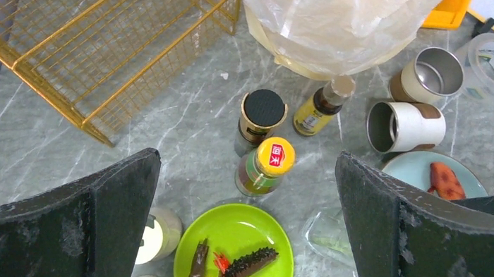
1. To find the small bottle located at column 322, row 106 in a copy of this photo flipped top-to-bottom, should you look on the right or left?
Right.
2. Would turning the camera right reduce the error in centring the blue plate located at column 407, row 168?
Yes.
